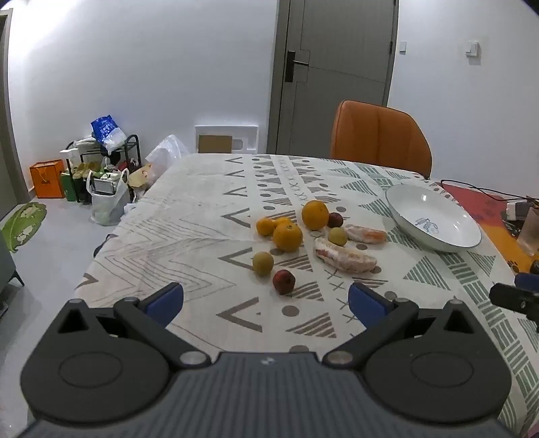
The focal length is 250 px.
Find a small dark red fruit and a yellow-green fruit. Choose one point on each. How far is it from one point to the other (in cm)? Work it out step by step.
Small dark red fruit: at (283, 279), depth ≈ 25.8 cm
Yellow-green fruit: at (262, 260), depth ≈ 27.9 cm
Gap in the image plane ≈ 2.7 cm
Depth gap = 27.9 - 25.8 = 2.1 cm
Straight-line distance = sqrt(gap in the image plane^2 + depth gap^2) = sqrt(2.7^2 + 2.1^2) = 3.4 cm
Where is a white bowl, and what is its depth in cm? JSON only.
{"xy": [433, 219], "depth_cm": 41.7}
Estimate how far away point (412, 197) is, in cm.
44.9
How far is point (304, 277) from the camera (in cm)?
28.7
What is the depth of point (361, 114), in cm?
82.0
